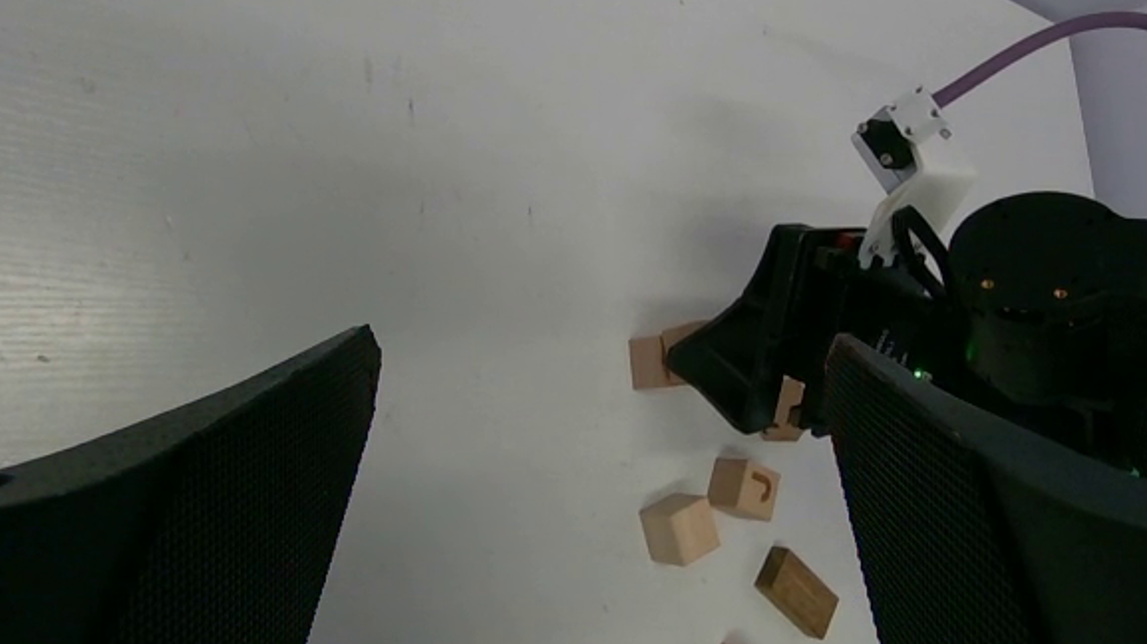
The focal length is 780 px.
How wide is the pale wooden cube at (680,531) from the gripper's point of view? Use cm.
About 4.0 cm across.
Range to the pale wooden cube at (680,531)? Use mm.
Approximately 430 mm.
